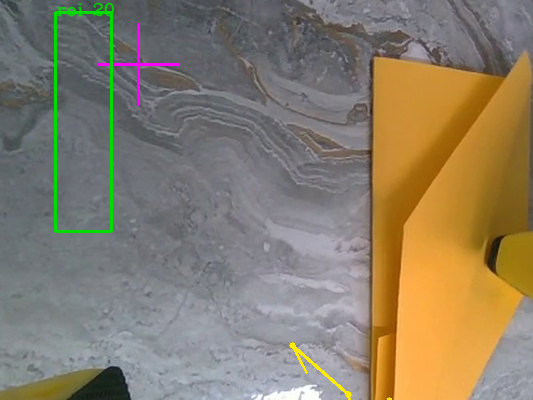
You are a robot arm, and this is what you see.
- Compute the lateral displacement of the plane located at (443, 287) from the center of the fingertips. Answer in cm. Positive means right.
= 4.0
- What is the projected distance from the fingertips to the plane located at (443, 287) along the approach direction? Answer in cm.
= 9.3
